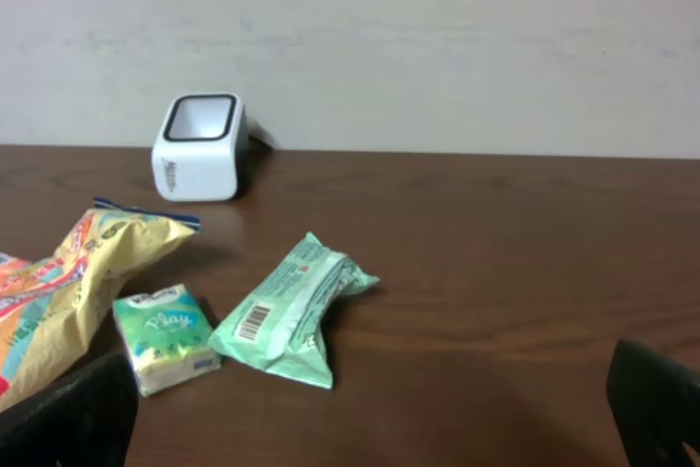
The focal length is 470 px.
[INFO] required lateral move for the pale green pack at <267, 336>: Left
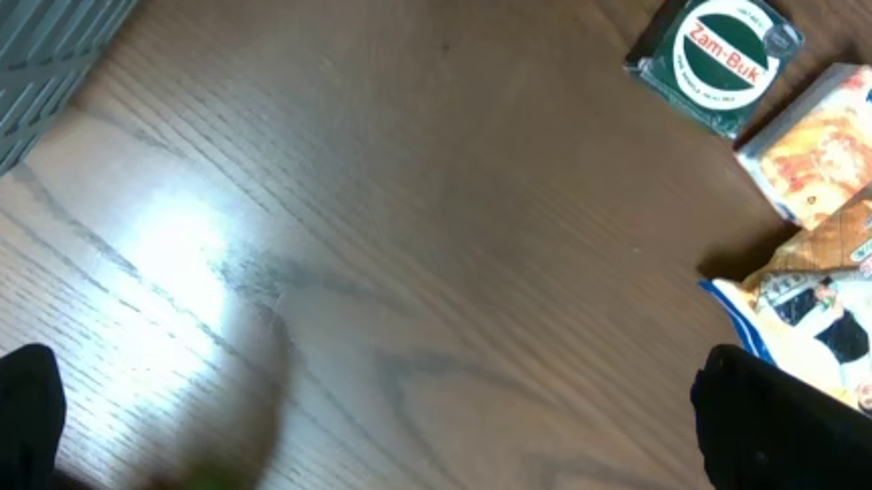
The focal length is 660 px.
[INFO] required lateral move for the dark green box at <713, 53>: Right
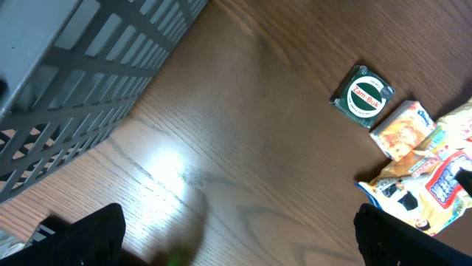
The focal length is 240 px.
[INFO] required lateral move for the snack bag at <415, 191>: Right
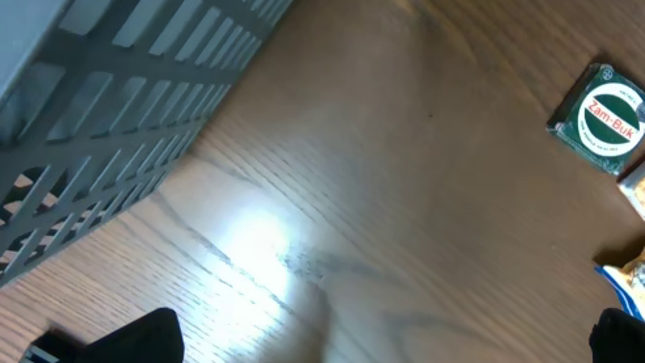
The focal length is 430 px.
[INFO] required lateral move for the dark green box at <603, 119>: Right
